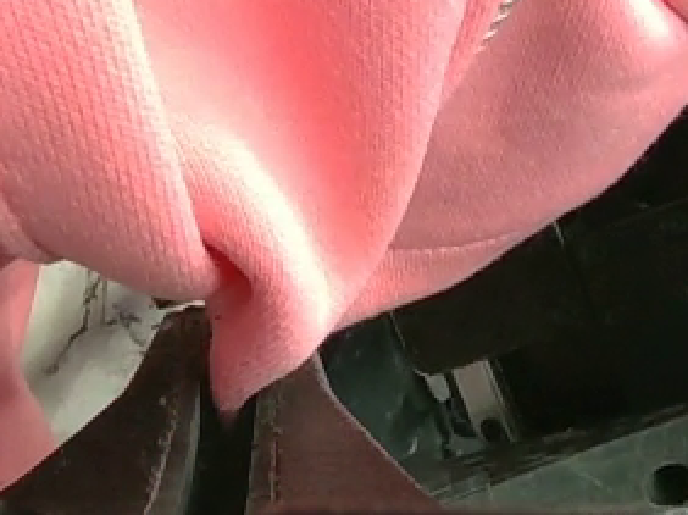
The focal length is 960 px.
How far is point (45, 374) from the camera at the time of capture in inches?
8.85

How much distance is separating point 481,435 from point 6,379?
107mm

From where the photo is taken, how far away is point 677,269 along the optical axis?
0.639 ft

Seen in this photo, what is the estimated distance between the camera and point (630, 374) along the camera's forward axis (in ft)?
0.656

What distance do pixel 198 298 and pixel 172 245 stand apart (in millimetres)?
11

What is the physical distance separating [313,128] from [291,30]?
0.010 metres

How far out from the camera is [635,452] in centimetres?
18.2

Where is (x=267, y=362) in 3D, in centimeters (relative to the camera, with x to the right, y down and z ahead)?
(-0.8, 1.1, 10.2)

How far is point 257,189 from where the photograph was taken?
0.294 feet

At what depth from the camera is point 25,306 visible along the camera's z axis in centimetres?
21.9

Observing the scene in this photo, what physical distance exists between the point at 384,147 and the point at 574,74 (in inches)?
1.72

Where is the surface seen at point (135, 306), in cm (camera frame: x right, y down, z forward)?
(-5.7, 1.3, 25.8)

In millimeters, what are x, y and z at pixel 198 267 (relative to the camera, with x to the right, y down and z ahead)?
(-14, 1, 91)

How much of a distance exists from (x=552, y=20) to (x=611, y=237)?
0.086 m

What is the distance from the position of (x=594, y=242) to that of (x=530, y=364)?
31mm

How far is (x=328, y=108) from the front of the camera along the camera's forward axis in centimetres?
9.3

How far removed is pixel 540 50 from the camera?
12.6 cm

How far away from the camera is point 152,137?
0.264 feet
